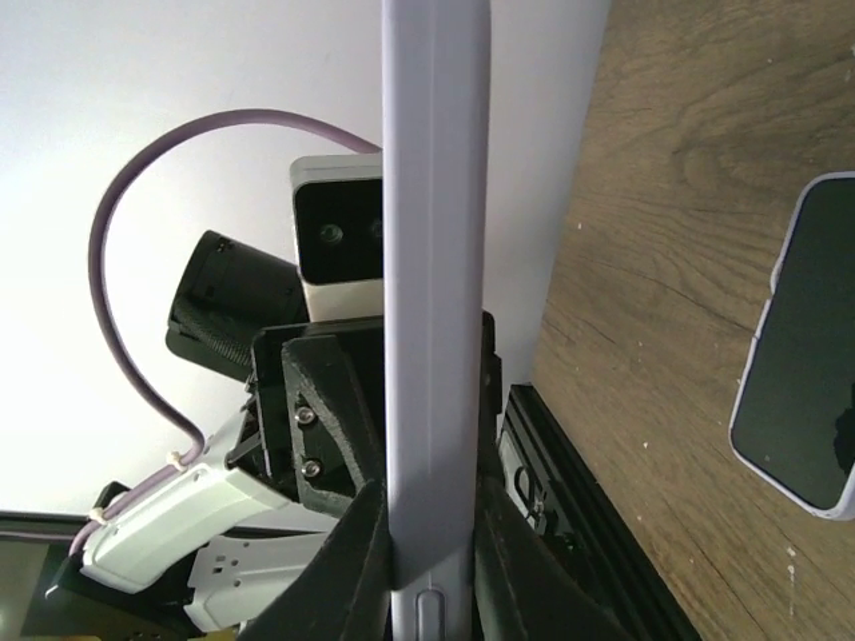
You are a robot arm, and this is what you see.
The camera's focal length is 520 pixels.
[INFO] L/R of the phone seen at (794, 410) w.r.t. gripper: right
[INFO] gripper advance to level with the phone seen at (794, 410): 13.9cm
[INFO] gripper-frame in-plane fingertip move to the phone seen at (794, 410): right: 17.6cm and down: 7.4cm
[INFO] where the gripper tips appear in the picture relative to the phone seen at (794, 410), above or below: below
